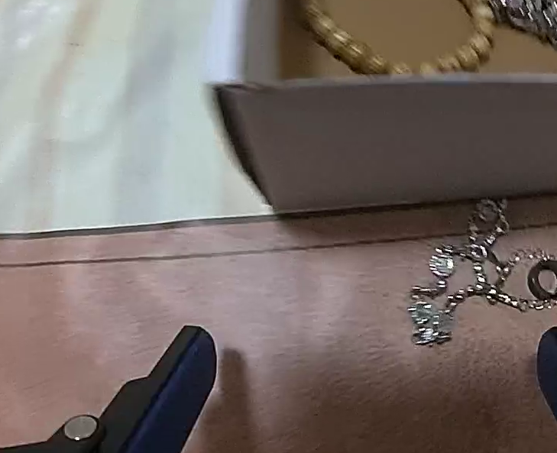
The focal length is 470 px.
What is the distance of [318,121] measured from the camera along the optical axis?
0.304 ft

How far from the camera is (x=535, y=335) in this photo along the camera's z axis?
125 millimetres

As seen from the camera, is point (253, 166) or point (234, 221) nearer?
point (253, 166)

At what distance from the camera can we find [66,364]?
141 mm

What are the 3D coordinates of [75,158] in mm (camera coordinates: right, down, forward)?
(-77, -24, 163)

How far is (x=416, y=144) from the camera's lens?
0.103 metres

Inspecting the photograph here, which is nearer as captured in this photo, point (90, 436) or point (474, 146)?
point (90, 436)

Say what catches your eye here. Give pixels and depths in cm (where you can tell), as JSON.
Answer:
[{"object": "silver chain bracelet", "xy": [477, 279]}, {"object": "beaded bracelet", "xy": [393, 11]}, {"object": "white cardboard box", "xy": [509, 134], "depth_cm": 9.8}]

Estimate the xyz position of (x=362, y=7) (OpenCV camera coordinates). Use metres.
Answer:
(0.030, -0.086, 0.167)

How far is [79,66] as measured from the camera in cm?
17.6

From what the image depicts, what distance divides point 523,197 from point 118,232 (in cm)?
13.6

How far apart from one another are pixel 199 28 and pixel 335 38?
5.6cm

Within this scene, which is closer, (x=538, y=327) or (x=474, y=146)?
(x=474, y=146)

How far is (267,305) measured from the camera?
0.139m

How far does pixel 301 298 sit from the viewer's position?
0.454 ft

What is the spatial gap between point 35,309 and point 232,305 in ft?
0.239

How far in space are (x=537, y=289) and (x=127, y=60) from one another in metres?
0.172

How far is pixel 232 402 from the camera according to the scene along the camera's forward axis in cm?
13.2
